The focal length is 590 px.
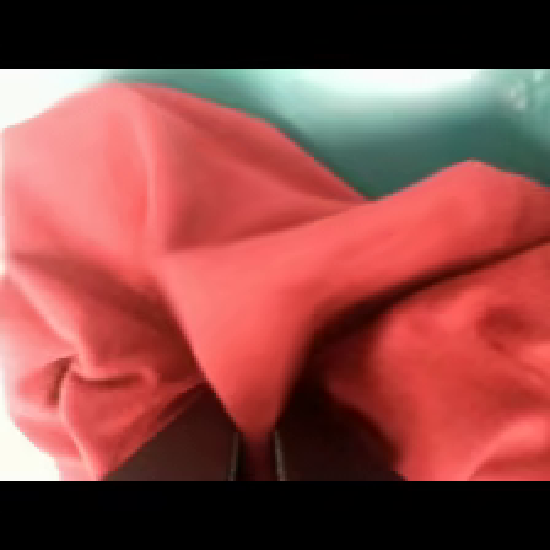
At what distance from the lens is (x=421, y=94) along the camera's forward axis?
0.585 ft

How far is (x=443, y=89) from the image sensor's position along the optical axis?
17.6 cm
